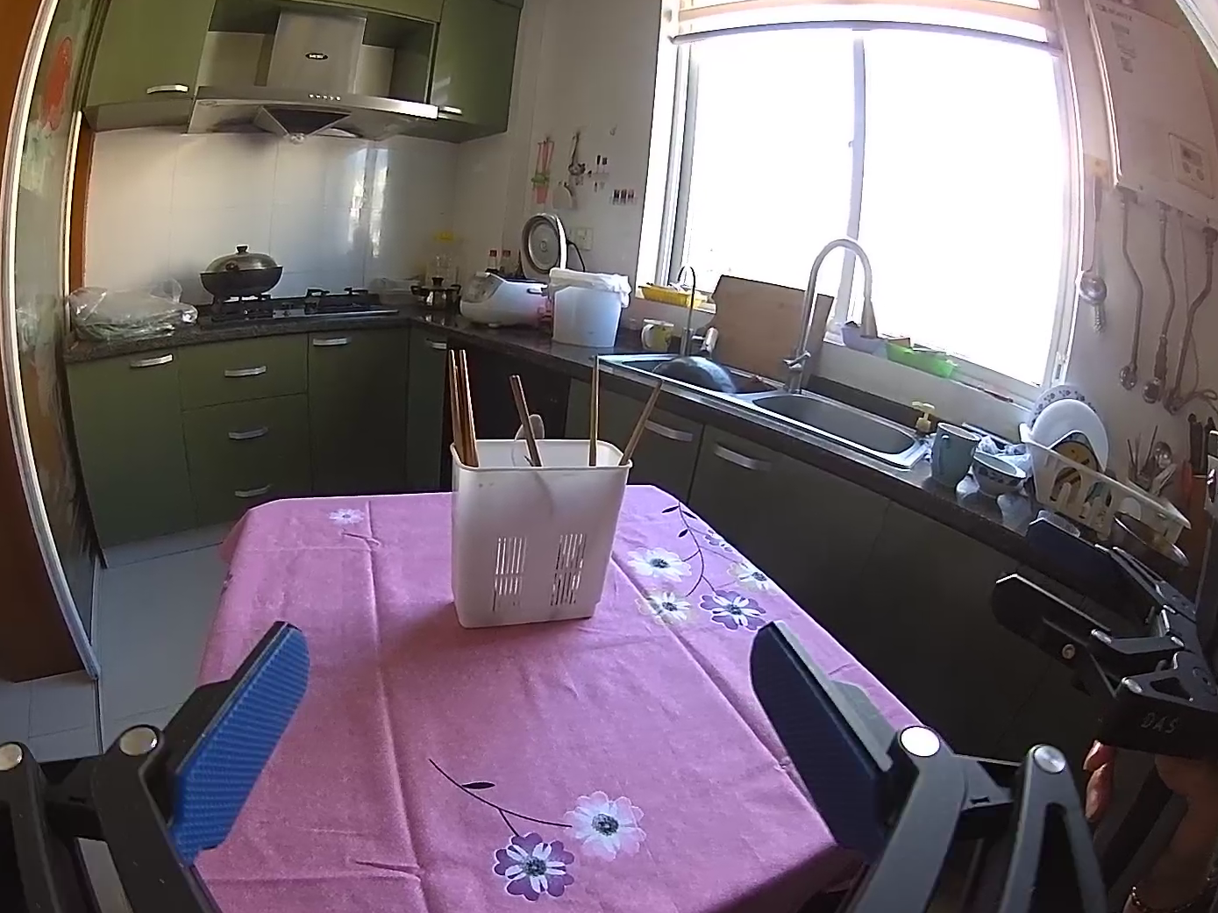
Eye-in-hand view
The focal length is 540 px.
the white slotted utensil holder how wide
[1] 13.9 cm [2] 34.2 cm [3] 8.9 cm [4] 21.8 cm
Answer: [1]
please estimate depth for the pink flowered tablecloth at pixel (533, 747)
[1] 35.4 cm [2] 58.3 cm [3] 96.2 cm
Answer: [1]
